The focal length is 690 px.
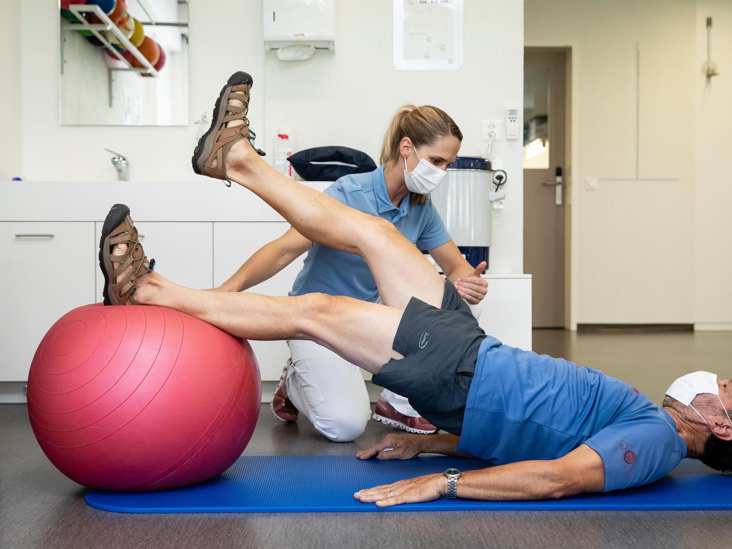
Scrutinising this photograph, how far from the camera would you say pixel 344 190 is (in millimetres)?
2417

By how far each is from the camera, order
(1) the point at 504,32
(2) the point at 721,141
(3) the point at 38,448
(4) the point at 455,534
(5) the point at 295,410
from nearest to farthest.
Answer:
(4) the point at 455,534 → (3) the point at 38,448 → (5) the point at 295,410 → (1) the point at 504,32 → (2) the point at 721,141

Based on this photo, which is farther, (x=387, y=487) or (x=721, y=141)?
(x=721, y=141)

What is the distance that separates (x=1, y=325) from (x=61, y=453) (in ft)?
5.89

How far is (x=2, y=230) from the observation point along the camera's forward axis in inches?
122

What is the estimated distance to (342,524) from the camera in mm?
1510

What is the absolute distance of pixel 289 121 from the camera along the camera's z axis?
3663 millimetres

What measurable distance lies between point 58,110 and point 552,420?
3.19 metres

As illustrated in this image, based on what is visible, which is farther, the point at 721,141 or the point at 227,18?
the point at 721,141

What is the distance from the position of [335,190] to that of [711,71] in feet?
15.9

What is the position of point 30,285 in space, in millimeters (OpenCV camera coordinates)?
(-1514, 48, 3141)

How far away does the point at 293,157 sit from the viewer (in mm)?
3291

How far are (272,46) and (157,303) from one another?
224 cm

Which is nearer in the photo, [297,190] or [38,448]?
[297,190]

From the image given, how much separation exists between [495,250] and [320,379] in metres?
1.60

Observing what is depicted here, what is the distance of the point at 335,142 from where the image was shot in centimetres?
366

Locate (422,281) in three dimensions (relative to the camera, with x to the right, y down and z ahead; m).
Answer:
(0.15, 0.02, 1.83)

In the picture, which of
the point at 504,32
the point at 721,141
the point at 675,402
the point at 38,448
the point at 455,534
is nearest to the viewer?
the point at 455,534

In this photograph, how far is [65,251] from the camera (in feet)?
10.3

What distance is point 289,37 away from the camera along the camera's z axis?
11.5 feet

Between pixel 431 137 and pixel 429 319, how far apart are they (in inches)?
33.7

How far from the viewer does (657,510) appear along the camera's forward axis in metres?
1.61

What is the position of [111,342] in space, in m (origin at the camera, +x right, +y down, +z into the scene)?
(-0.59, 0.16, 1.60)
